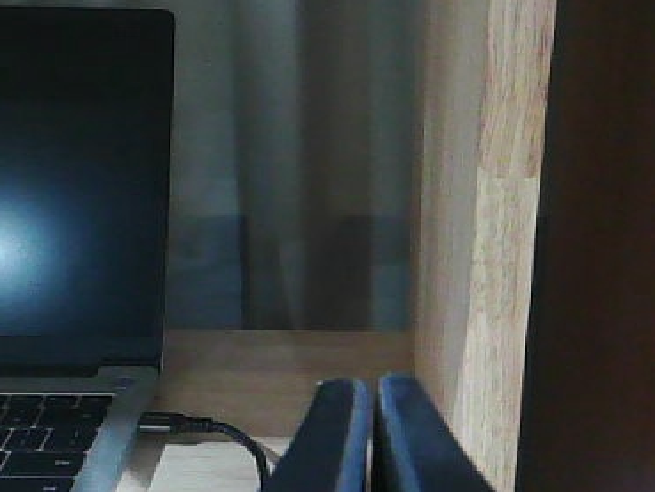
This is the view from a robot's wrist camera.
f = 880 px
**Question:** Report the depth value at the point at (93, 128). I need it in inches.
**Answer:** 20.6 in from the camera.

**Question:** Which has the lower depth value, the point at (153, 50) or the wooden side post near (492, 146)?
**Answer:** The wooden side post near (492, 146) is in front.

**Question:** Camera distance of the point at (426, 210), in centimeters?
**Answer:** Roughly 47.3 cm from the viewpoint.

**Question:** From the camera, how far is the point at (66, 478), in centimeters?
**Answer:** Roughly 41.5 cm.

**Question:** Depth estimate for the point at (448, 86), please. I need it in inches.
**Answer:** About 14.2 in.

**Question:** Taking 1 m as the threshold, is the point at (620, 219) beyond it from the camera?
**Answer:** no

